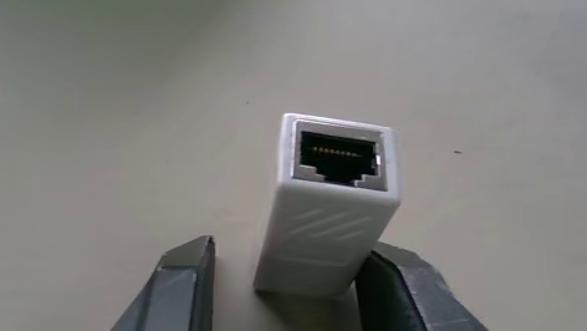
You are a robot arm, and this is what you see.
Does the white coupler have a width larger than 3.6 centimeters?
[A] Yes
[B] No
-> B
